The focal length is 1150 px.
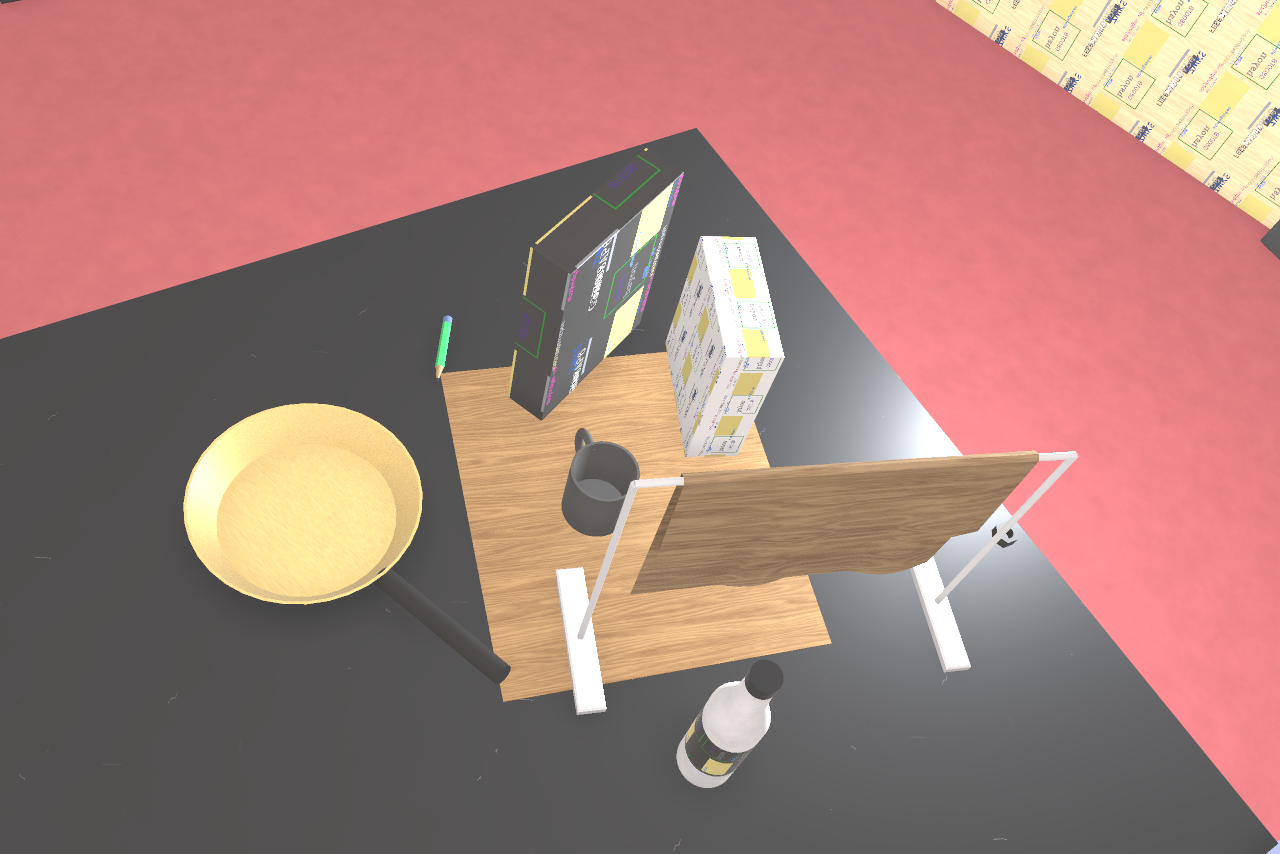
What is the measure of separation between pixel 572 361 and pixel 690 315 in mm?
148

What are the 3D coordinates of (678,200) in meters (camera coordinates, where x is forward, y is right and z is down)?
(1.606, 0.054, -0.315)

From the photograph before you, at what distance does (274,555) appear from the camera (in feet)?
3.964

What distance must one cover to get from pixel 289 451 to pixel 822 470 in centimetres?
61.8

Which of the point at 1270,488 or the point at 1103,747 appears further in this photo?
the point at 1270,488

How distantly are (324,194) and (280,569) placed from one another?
64.22 inches

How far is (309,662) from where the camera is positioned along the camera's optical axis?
115.7 cm

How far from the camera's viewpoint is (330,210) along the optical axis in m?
2.620

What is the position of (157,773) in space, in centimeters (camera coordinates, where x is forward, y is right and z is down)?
(107.5, -44.9, 32.3)

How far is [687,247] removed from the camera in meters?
1.560

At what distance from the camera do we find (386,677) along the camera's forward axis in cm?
116.3

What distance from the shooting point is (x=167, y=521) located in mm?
1211

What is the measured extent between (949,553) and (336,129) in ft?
6.454

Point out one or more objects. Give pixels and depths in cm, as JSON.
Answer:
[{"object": "pan", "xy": [315, 514], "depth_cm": 124.2}, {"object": "nut", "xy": [1010, 535], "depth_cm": 139.1}]

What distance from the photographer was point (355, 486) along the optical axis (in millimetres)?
1269

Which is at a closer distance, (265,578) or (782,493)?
(782,493)

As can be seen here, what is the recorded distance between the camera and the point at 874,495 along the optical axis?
1035mm
